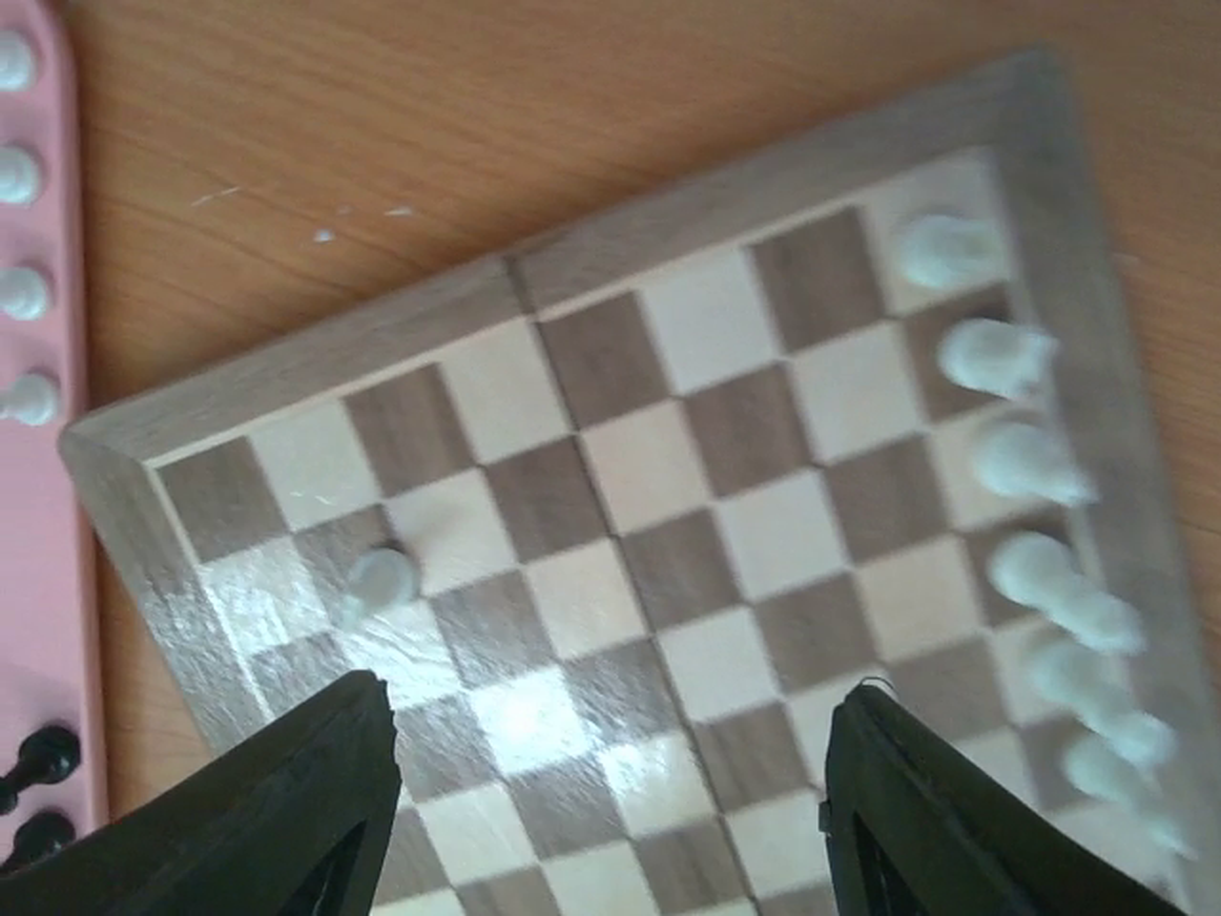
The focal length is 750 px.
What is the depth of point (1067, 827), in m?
0.218
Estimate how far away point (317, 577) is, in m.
0.216
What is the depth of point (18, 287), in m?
0.220
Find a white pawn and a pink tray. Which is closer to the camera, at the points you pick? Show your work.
White pawn: pixel (998, 357), depth ≈ 17.5 cm
Pink tray: pixel (48, 621), depth ≈ 24.7 cm
Compare the depths: 17.5 < 24.7
Answer: white pawn
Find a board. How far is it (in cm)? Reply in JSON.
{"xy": [659, 439], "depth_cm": 20.2}
